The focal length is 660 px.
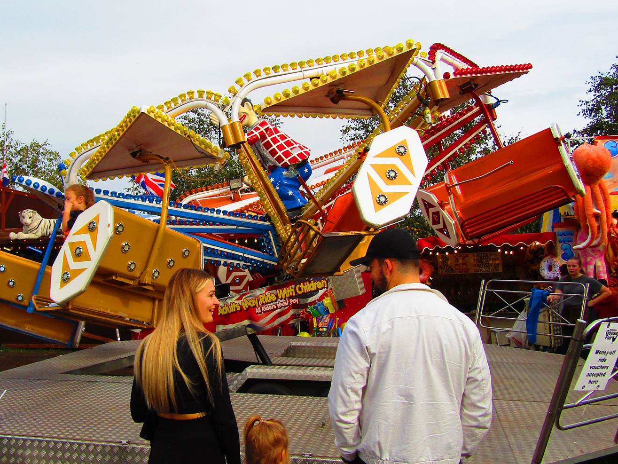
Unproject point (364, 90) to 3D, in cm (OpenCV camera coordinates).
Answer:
(51, -131, 616)

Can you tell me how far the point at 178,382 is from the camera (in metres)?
2.55

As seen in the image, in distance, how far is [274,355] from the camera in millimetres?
7027

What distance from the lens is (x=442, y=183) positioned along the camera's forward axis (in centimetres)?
741

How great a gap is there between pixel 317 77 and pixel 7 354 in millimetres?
8785

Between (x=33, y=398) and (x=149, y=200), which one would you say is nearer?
(x=33, y=398)

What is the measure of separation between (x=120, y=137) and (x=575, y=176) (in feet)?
13.9

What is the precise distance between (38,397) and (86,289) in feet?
2.98

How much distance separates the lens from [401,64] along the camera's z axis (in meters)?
5.81

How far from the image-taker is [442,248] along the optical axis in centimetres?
1473

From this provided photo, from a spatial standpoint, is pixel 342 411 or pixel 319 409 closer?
pixel 342 411

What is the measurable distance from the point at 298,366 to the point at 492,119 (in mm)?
3277

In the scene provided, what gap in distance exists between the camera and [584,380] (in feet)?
11.8

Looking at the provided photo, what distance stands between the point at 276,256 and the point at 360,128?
15.5m

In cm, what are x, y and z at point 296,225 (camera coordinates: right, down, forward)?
(-13, -6, 647)

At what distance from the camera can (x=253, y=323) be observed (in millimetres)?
6453

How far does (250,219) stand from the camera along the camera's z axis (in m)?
6.82

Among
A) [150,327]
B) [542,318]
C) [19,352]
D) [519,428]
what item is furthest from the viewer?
[19,352]

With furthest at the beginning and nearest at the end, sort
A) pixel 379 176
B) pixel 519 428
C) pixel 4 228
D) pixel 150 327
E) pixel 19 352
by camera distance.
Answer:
1. pixel 4 228
2. pixel 19 352
3. pixel 150 327
4. pixel 379 176
5. pixel 519 428

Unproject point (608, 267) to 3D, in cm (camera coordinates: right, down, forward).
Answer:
(407, 48, 948)

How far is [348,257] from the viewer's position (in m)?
6.52

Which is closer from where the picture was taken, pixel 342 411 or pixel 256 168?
pixel 342 411

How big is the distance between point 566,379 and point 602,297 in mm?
4372
